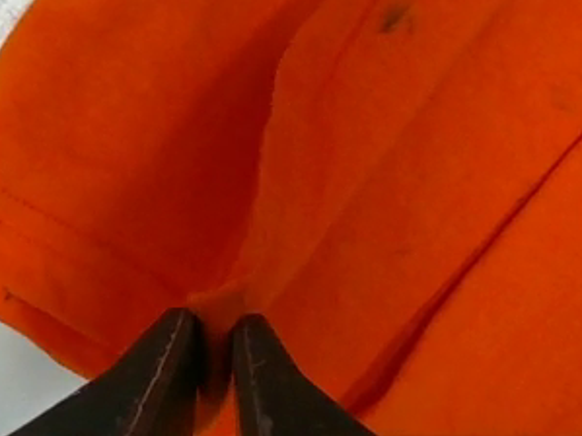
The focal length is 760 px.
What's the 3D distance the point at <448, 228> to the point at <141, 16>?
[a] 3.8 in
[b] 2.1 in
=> a
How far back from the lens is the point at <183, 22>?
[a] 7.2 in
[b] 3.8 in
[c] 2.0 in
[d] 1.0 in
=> a
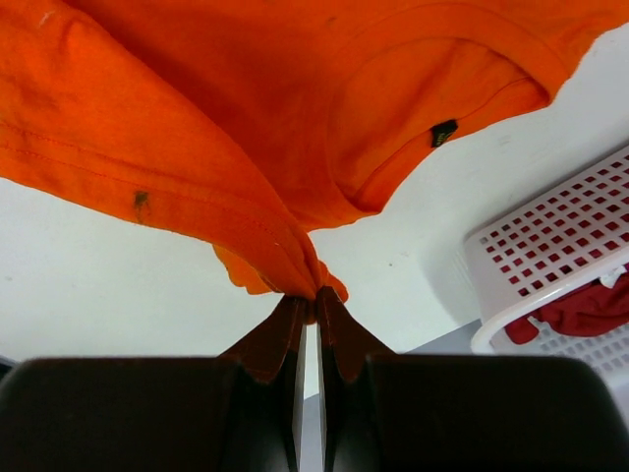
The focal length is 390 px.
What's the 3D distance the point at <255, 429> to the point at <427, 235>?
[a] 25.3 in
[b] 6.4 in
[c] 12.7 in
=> c
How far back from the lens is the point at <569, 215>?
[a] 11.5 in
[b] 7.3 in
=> a
